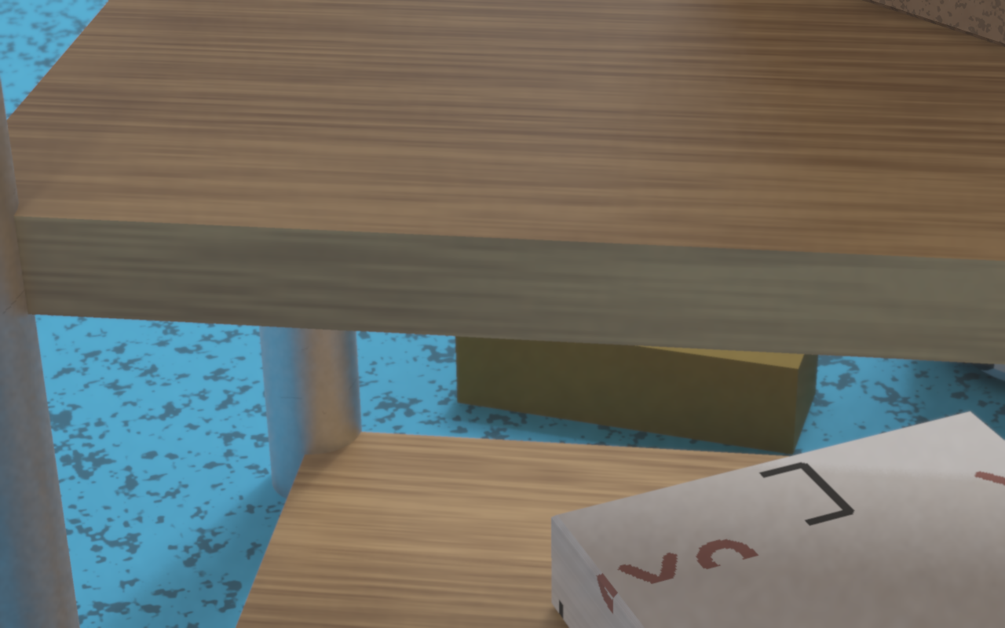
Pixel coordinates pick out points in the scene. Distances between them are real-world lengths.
Point (981, 407) and point (195, 510) sit about 173 millimeters from each other.
Looking at point (449, 263) and point (281, 567), the one further back is point (281, 567).
In camera coordinates, point (411, 180) has a depth of 232 millimeters.
The distance of point (962, 432) from point (411, 180) is about 187 millimeters.
The direct distance between point (449, 263) and point (284, 553) works out to 182 millimeters.
The camera is separated from point (981, 407) by 458 millimeters.
The camera depth at point (195, 510) is 428 millimeters.
The image puts point (962, 432) at a depth of 388 millimeters.
